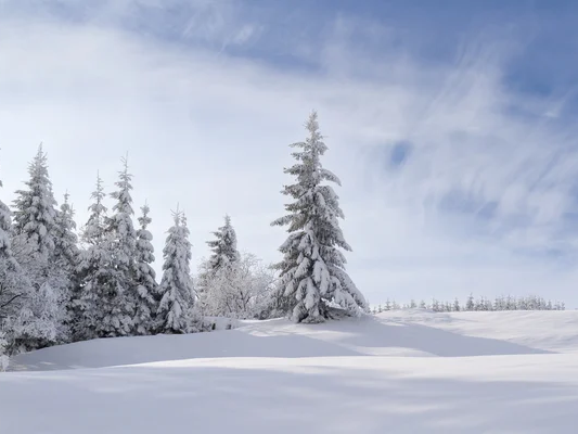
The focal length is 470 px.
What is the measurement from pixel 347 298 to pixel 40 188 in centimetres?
1882

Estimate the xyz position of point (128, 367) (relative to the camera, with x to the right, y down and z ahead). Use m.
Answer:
(-1.85, 1.73, 5.41)

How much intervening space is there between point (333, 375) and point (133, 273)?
28087 mm

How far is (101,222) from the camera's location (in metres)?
31.4

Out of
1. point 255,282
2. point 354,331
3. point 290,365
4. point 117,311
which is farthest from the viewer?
point 255,282

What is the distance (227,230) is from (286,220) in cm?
2199

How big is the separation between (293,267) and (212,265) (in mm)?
22326

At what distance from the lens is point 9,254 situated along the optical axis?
23.0 m

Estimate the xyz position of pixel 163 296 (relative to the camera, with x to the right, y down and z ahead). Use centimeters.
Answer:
(-797, 505, 2970)

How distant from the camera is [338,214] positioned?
927 inches

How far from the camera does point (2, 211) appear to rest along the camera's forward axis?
22.8 metres

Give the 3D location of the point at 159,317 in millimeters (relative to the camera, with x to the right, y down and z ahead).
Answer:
(-8152, 6340, 29626)

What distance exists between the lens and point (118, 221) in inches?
1191

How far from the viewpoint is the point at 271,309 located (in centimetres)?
2486

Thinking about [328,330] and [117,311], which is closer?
[328,330]

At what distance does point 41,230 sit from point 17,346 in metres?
6.67

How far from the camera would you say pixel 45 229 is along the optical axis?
88.0 ft

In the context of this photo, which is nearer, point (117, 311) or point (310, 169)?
point (310, 169)

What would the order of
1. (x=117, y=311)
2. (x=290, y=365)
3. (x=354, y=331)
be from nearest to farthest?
(x=290, y=365), (x=354, y=331), (x=117, y=311)

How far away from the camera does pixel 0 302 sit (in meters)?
23.5

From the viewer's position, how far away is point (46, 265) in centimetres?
2550

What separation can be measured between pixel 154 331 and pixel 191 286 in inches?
154

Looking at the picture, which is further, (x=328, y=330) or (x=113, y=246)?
(x=113, y=246)
